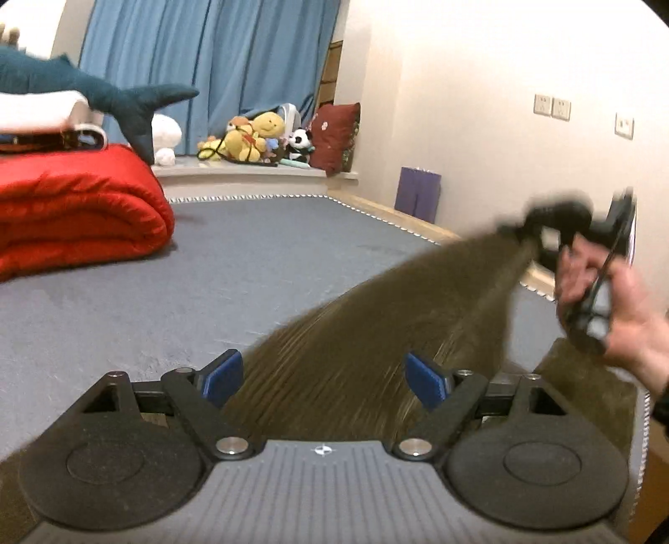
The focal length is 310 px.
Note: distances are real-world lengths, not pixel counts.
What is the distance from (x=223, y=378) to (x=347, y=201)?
1.371m

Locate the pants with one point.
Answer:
(376, 335)

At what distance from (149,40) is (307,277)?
1.726m

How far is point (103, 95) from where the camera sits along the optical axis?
556mm

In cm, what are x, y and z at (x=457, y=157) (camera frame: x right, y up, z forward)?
(62.9, 59.0, 129.4)

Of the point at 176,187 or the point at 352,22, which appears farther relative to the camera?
the point at 352,22

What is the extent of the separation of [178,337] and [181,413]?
0.399 meters

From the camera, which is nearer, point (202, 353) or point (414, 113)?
point (202, 353)

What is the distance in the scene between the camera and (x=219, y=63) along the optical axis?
4.770ft

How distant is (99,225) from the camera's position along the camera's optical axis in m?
0.536

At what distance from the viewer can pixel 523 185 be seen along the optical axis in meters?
1.074

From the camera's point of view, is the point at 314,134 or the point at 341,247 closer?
the point at 341,247

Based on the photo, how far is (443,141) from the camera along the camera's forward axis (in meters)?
1.332

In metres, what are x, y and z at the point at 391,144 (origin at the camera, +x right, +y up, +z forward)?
(0.374, 0.758, 1.569)

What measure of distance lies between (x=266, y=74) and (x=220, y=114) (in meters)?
0.439

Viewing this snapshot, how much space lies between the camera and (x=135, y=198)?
1.847 feet

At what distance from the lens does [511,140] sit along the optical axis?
106.0 centimetres

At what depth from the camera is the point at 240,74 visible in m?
1.527
